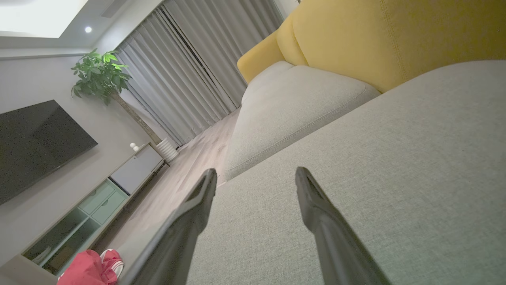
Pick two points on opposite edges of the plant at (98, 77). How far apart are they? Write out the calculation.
True size: about 76.9 cm
Edges: (77, 96), (117, 62)
Size in pixels = sqrt((117 - 77)^2 + (96 - 62)^2) = 52 px
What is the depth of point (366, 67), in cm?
58.1
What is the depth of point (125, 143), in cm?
302.5
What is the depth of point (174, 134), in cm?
400.3
